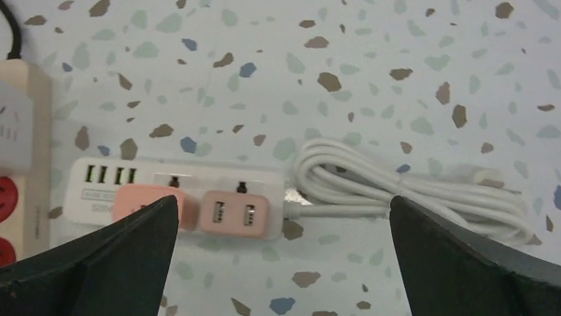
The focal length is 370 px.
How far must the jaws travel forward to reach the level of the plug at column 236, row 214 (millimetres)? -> 35 mm.
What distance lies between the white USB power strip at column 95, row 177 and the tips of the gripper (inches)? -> 7.2 in.
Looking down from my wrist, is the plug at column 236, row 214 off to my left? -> Yes.
